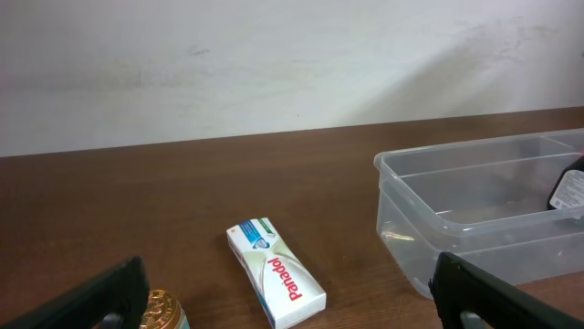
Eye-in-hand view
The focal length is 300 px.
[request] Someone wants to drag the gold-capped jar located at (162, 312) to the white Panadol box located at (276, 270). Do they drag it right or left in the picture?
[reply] Right.
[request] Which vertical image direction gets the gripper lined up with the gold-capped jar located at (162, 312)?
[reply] Down.
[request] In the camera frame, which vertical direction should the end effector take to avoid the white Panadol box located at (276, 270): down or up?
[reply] Up.
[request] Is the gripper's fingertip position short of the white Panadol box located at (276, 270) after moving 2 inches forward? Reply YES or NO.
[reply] YES.
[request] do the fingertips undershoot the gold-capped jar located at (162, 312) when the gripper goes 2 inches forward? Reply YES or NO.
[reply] YES.
